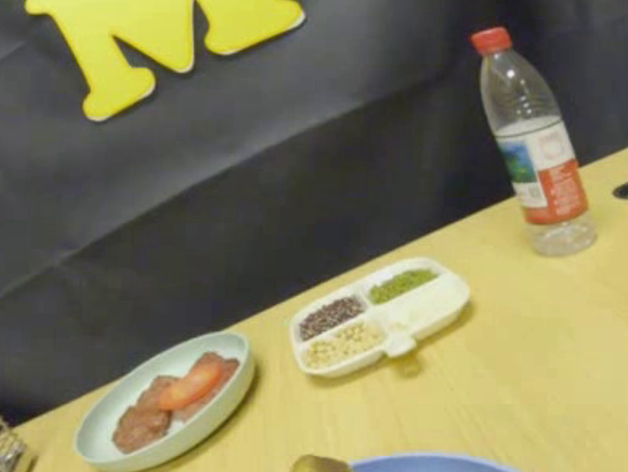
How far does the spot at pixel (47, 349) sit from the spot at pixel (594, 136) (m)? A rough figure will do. 1.01 meters
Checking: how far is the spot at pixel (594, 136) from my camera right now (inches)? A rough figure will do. 32 inches
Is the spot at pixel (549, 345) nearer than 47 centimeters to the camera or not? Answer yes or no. yes
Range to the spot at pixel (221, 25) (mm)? 735 millimeters
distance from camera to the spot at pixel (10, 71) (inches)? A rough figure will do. 27 inches
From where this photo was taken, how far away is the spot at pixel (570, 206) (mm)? 416 millimeters
